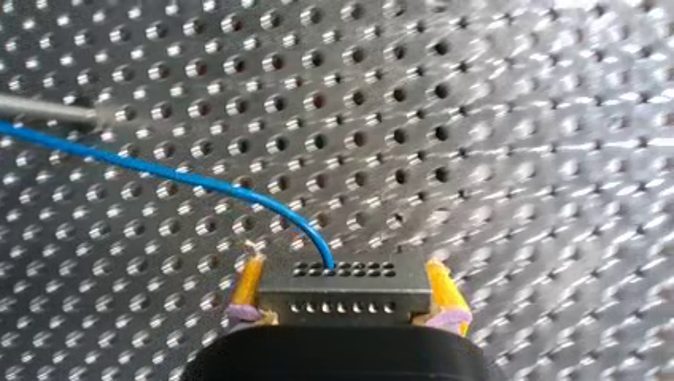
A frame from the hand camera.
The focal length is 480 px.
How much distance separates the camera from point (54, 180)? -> 25.5 cm
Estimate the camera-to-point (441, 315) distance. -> 11.2 cm
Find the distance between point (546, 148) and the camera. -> 22.2 cm
